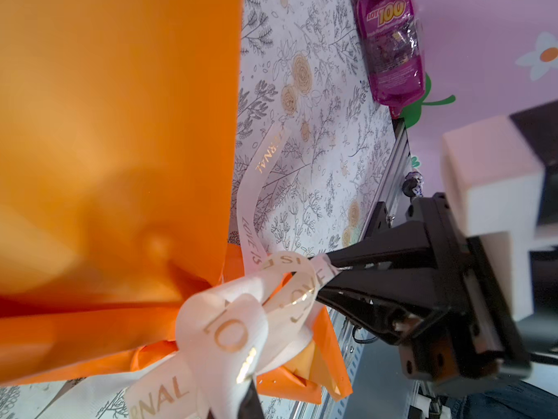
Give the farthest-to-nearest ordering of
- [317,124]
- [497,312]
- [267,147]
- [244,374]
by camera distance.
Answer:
1. [317,124]
2. [267,147]
3. [497,312]
4. [244,374]

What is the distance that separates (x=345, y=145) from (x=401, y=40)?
158mm

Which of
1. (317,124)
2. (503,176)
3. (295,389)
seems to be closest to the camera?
(503,176)

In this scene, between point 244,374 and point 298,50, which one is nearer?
point 244,374

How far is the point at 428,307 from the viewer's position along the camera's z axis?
0.150m

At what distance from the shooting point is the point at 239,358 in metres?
0.071

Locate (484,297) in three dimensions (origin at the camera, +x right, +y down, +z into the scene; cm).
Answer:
(10.1, 4.2, 15.5)

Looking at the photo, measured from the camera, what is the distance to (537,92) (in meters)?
0.522

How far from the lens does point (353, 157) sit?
428 mm

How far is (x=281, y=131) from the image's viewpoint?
11.10 inches

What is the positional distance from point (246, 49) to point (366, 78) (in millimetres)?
278

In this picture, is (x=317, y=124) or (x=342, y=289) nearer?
(x=342, y=289)

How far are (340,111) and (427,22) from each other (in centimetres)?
26.0

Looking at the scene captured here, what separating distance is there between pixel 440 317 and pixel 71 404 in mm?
202

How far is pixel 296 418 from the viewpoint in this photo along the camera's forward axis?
12.09 inches

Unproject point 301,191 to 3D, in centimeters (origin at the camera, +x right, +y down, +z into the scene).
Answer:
(2.2, -1.7, 31.4)

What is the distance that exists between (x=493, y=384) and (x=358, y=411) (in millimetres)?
375

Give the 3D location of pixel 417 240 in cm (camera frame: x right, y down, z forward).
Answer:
(7.8, 1.7, 17.4)

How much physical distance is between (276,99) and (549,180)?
220 mm

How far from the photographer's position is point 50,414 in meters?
0.120

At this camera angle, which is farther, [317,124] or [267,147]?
[317,124]

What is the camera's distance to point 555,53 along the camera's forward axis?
1.587ft

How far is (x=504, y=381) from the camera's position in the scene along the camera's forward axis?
141mm
